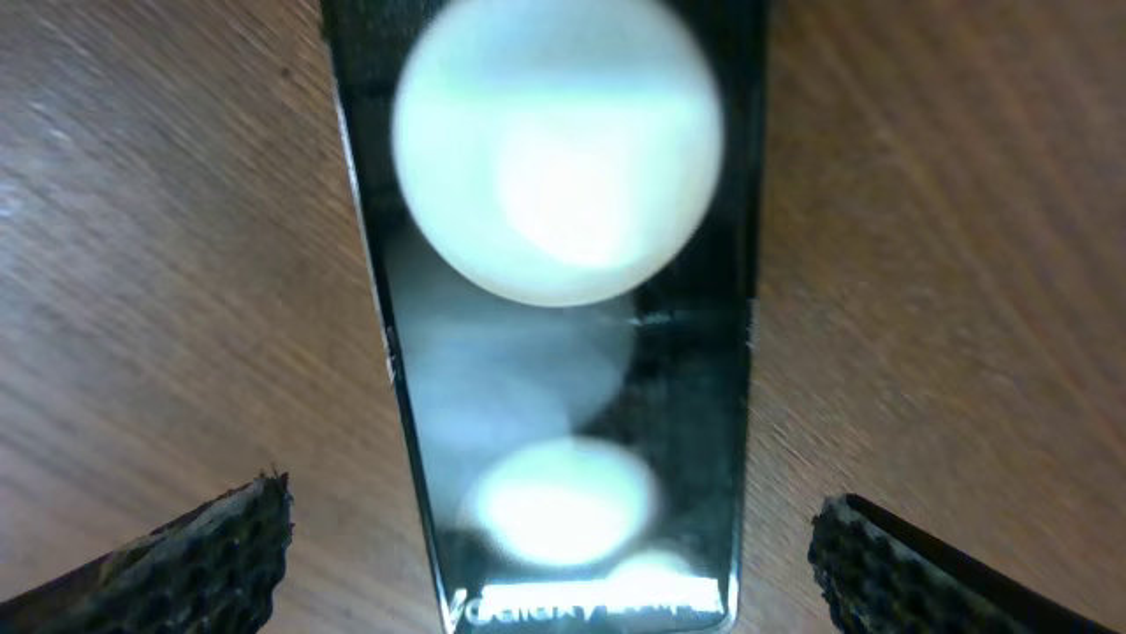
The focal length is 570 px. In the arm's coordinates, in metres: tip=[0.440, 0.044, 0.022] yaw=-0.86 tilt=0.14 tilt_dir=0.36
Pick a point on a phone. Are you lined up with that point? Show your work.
Phone: at (572, 404)
Where the gripper would land: (553, 443)
Gap right in the picture ≈ 0.003 m
Gap up in the picture ≈ 0.009 m
Picture right, in the arm's axes = (cos(yaw), sin(yaw)) = (cos(-0.86), sin(-0.86)) = (0.652, -0.758)
Picture up, in the arm's axes = (-sin(yaw), cos(yaw)) = (0.758, 0.652)
Move = gap right × picture right + gap up × picture up = 0.003 × (0.652, -0.758) + 0.009 × (0.758, 0.652) = (0.009, 0.004) m
Goal = tip + move = (0.440, 0.044) + (0.009, 0.004) = (0.449, 0.048) m
Length of the move = √(0.009² + 0.004²) = 0.010 m
Lined up (within 0.02 m)? 0.010 < 0.02, so yes
